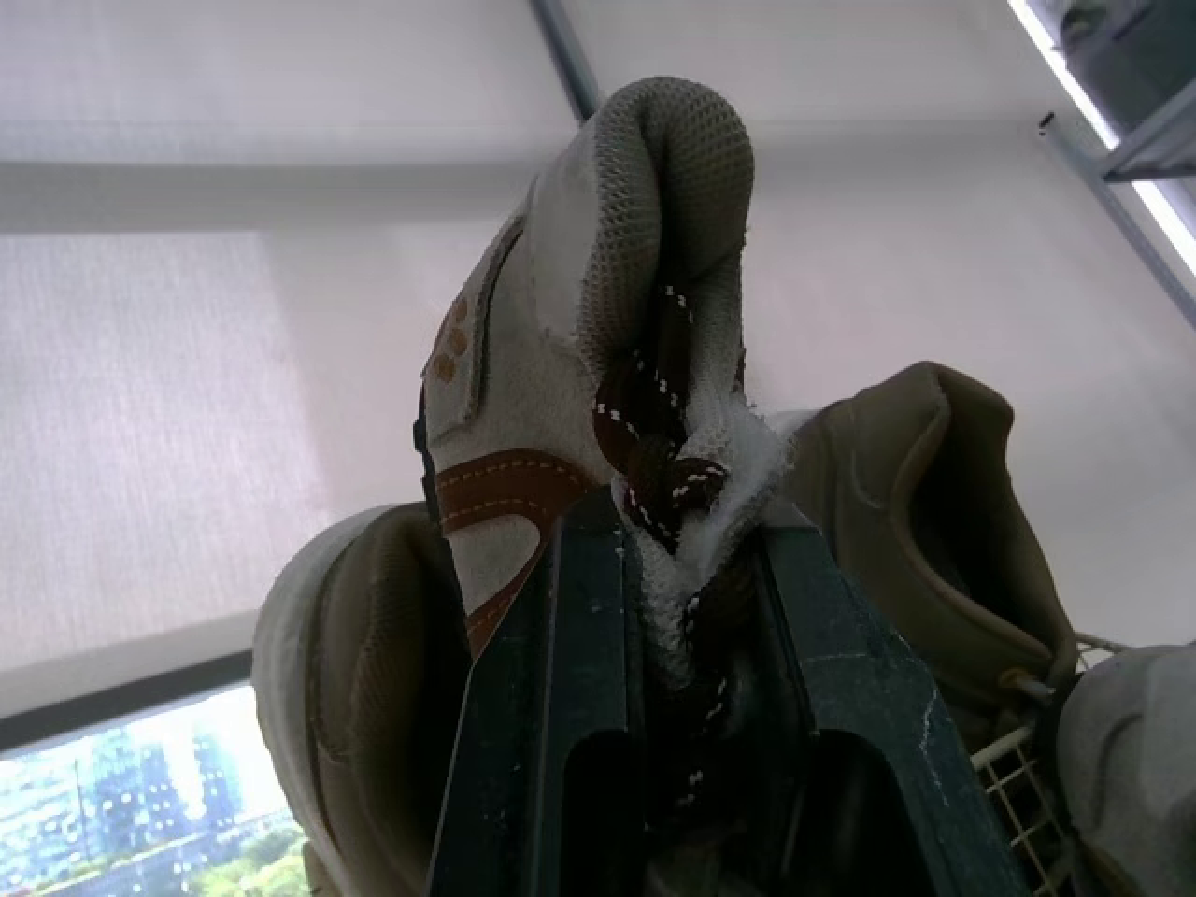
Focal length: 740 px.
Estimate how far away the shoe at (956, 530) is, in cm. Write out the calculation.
True size ~ 9.3 cm
Endpoints: (858, 396), (1064, 678)
Apparent size = sqrt((1064 - 858)**2 + (678 - 396)**2) = 349 px
Depth = focal length * true size / apparent size = 740 * 9.3 / 349 = 19.7 cm
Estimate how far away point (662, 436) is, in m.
0.080
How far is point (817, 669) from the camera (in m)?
0.064
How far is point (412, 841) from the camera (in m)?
0.132
